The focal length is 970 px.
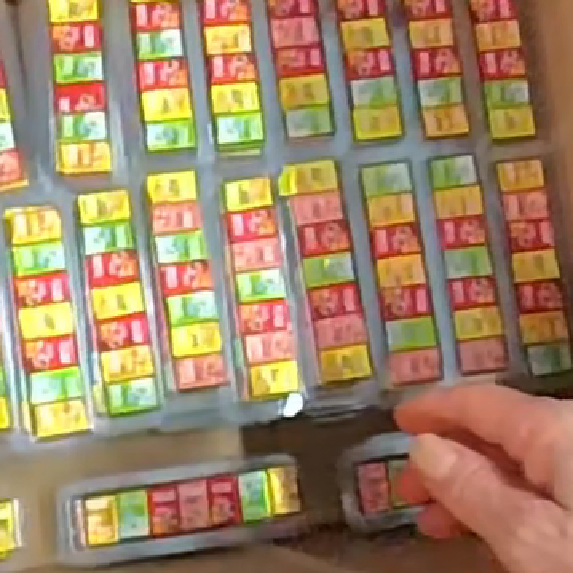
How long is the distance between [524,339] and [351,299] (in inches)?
3.92

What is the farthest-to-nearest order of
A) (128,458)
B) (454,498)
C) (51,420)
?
(128,458) > (51,420) > (454,498)

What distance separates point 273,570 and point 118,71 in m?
0.293

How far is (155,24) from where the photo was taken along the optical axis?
54.2 centimetres

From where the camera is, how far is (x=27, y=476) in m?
0.603

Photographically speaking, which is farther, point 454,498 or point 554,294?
point 554,294

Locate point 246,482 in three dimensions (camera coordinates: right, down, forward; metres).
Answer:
(-0.022, 0.112, 0.562)

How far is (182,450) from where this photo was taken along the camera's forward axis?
23.95 inches

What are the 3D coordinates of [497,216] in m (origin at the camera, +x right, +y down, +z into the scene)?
(0.118, -0.039, 0.537)

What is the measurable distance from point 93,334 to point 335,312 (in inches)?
5.12

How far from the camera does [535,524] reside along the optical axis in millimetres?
281

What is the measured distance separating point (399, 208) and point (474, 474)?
0.236 m

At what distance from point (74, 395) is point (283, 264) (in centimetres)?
13.0

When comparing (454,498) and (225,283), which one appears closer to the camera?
(454,498)

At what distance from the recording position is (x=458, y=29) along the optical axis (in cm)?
54.1

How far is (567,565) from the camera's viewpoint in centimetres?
26.8

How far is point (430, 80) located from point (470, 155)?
49 mm

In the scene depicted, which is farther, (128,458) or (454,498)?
(128,458)

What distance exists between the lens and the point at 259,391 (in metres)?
0.529

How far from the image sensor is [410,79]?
539 millimetres

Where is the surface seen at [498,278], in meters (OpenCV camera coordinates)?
(0.118, -0.004, 0.531)

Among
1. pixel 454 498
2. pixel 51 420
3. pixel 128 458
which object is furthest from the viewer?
pixel 128 458

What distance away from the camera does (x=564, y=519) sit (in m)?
0.278
